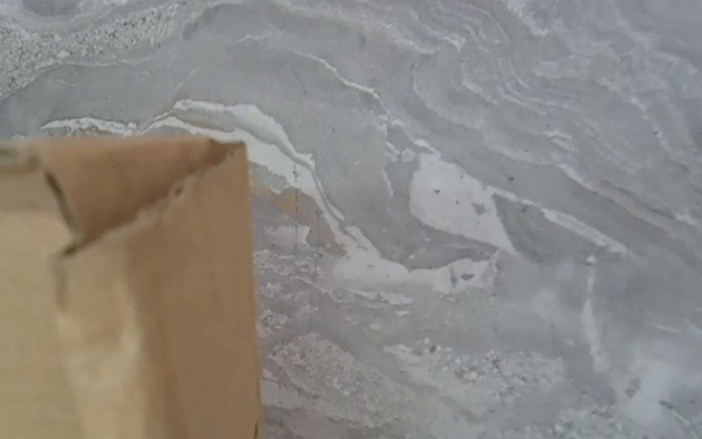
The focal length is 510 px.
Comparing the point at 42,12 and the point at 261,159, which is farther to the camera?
the point at 42,12

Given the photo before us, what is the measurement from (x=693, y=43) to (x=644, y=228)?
0.054 meters

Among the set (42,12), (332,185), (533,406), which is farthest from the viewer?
(42,12)

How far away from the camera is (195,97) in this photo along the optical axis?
18.8 cm

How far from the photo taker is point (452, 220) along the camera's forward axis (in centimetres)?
17.2

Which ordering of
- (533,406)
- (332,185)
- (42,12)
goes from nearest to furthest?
(533,406), (332,185), (42,12)

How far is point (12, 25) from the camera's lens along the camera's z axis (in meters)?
0.201

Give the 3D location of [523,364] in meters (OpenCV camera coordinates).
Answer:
(0.047, 0.040, 0.159)

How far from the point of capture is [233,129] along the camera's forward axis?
18.4cm

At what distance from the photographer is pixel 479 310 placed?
164 millimetres

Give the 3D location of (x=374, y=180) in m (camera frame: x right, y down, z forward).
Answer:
(0.005, -0.011, 0.177)

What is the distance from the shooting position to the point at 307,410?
0.155 metres

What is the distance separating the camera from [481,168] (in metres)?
0.177

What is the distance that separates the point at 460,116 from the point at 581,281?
59 mm

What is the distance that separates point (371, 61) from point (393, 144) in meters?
0.030

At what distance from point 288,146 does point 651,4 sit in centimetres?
11.2

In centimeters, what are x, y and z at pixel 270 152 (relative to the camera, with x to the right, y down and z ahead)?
(-3.0, -2.1, 18.0)

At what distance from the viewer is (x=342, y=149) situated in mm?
180

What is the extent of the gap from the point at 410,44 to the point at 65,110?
131 millimetres

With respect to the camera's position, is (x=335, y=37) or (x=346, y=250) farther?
(x=335, y=37)

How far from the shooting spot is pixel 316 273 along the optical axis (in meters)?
0.167

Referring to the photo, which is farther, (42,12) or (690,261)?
(42,12)

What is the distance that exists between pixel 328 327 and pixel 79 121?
123mm
